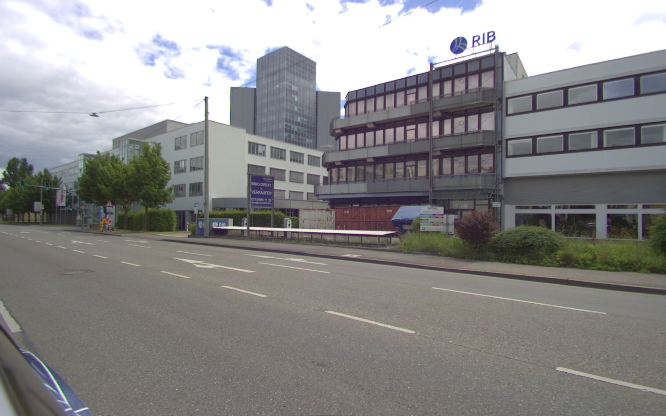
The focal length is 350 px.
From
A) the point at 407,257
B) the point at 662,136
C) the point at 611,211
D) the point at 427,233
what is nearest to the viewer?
the point at 407,257

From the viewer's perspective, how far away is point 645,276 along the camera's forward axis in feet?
27.9

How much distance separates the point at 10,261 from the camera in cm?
1095

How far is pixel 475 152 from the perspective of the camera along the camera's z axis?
101 ft

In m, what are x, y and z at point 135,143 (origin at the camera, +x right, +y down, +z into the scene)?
(-31.81, -10.22, 57.25)

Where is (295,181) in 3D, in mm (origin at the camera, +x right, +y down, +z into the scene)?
(-6205, -4584, 65434)

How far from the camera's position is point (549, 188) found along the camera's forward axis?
28345mm

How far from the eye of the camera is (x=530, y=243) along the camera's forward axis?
38.3ft

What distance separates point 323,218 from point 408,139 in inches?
447

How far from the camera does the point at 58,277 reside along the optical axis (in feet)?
26.2

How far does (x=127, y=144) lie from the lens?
56.8m

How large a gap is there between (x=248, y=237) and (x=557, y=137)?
27.8 m

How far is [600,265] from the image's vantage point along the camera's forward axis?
9992 mm

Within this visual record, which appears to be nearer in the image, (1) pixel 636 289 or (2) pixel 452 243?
(1) pixel 636 289

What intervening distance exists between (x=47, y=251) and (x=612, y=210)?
115 feet

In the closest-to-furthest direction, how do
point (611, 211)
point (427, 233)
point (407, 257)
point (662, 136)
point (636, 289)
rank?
point (636, 289) → point (407, 257) → point (427, 233) → point (611, 211) → point (662, 136)

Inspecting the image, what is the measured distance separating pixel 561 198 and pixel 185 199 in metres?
47.5

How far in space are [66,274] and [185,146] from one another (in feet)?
158

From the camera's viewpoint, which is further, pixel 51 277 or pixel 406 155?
pixel 406 155

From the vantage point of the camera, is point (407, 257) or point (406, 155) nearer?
point (407, 257)

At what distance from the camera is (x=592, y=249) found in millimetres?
10599

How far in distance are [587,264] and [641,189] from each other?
2111 centimetres

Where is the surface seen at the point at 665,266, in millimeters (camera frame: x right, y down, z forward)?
(9051, 1544, 9280)
